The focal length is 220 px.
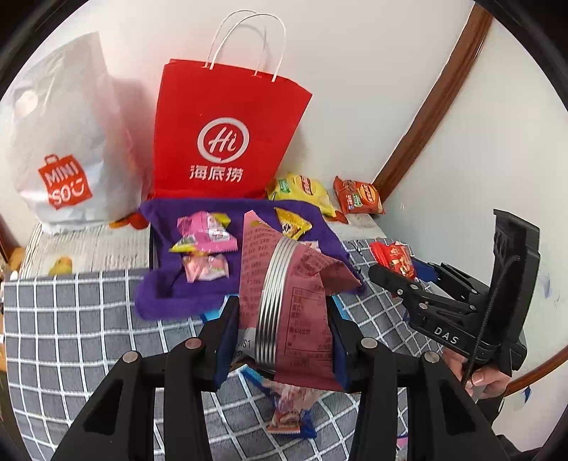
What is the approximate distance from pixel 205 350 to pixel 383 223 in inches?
31.44

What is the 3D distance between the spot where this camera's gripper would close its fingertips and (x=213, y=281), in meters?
0.205

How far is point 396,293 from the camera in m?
0.164

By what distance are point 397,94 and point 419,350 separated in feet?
2.107

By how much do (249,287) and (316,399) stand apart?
203 mm

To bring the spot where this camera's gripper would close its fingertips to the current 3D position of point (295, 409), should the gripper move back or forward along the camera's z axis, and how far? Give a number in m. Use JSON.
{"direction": "forward", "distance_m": 0.055}

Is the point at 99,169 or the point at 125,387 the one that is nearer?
the point at 125,387

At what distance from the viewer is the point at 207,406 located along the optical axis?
193 millimetres

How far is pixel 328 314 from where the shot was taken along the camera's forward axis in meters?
0.098

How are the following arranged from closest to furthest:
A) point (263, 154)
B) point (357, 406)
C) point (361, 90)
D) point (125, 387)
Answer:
1. point (125, 387)
2. point (357, 406)
3. point (263, 154)
4. point (361, 90)

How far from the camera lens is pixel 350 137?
52.6 centimetres

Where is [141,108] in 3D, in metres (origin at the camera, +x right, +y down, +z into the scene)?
(-0.254, -0.253, 0.277)

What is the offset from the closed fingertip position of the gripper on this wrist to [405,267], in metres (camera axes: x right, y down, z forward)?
(0.118, -0.015, 0.049)

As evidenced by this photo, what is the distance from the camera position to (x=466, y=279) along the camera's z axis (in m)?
0.171

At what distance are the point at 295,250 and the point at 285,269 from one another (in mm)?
13

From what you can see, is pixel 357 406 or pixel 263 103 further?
pixel 263 103

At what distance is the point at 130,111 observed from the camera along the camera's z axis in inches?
10.62

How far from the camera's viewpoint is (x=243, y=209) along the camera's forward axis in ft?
1.384

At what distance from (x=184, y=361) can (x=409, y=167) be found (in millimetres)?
789

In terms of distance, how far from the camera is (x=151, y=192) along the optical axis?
369mm

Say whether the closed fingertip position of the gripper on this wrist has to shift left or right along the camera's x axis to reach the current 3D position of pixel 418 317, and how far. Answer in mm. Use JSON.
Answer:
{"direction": "right", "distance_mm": 99}

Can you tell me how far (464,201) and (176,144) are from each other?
0.721 m

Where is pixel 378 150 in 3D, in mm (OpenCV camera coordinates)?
(317, -308, 599)

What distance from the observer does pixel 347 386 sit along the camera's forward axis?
0.203 feet

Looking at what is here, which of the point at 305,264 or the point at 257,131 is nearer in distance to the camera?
the point at 305,264

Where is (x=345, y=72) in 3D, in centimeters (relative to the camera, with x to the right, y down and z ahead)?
(14.6, -39.1, 35.5)

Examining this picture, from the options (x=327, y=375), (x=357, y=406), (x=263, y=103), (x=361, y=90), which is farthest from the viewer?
(x=361, y=90)
